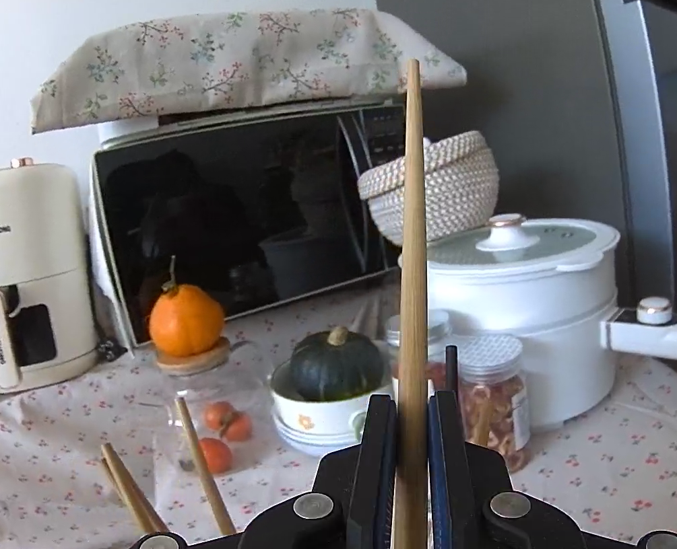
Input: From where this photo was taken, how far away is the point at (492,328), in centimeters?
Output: about 43.2cm
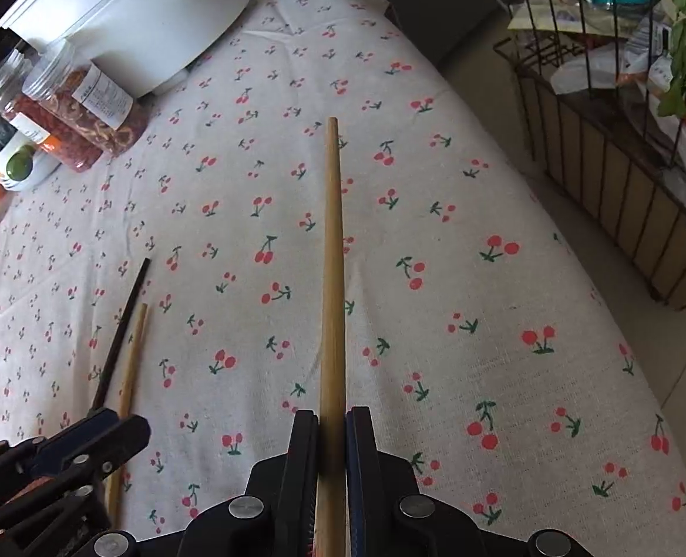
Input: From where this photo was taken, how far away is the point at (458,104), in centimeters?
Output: about 23.9cm
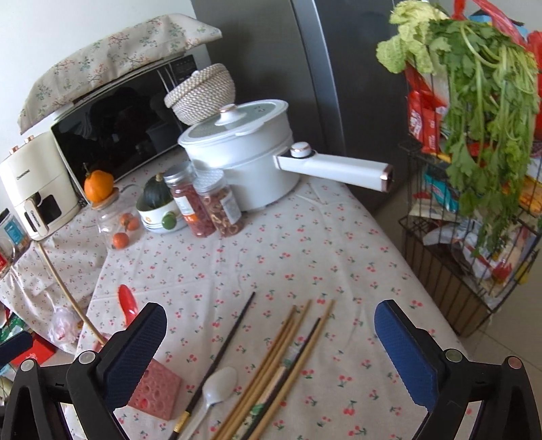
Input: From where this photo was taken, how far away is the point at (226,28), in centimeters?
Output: about 65.3cm
